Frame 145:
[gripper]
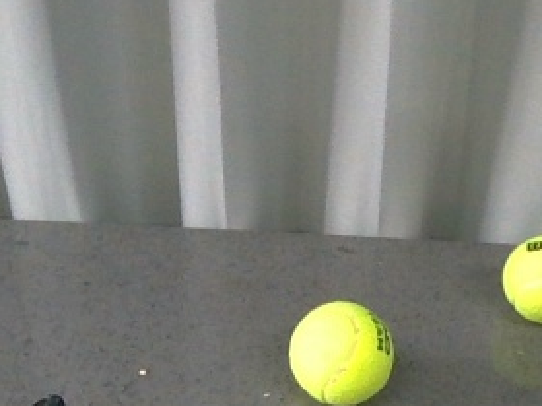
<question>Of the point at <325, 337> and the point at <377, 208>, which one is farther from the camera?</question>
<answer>the point at <377, 208></answer>
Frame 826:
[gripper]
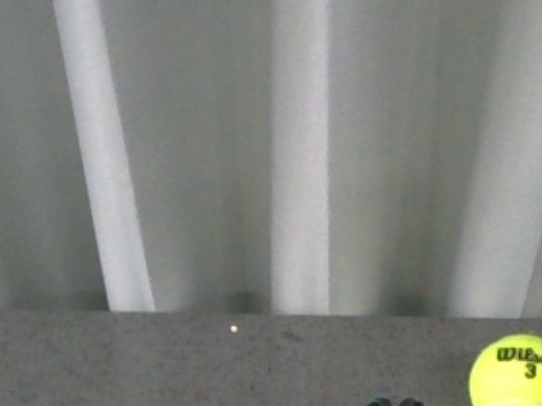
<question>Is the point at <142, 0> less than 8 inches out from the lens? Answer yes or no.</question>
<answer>no</answer>
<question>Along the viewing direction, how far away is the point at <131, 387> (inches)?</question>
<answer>21.2 inches</answer>
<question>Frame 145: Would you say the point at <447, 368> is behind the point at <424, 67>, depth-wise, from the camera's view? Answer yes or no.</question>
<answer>no</answer>
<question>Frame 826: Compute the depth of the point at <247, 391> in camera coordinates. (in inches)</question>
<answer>21.0 inches</answer>
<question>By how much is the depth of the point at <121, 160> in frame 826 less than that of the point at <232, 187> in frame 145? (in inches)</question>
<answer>6.0 inches</answer>
